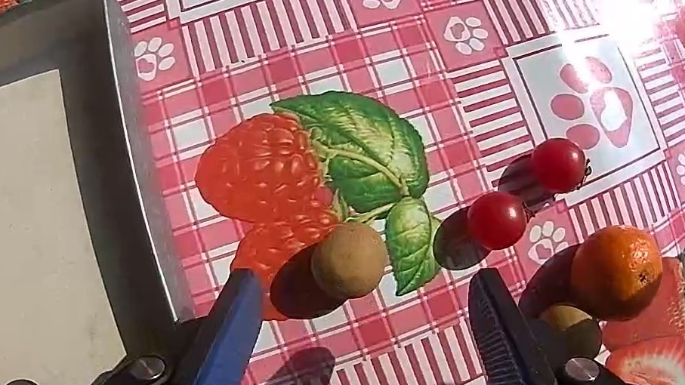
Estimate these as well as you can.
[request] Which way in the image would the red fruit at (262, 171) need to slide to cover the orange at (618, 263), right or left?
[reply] right
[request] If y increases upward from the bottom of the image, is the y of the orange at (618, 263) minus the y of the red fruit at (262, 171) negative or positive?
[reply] negative
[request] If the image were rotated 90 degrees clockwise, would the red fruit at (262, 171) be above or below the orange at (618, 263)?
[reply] above
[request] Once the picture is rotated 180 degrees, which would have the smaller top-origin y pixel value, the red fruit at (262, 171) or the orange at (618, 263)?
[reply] the orange
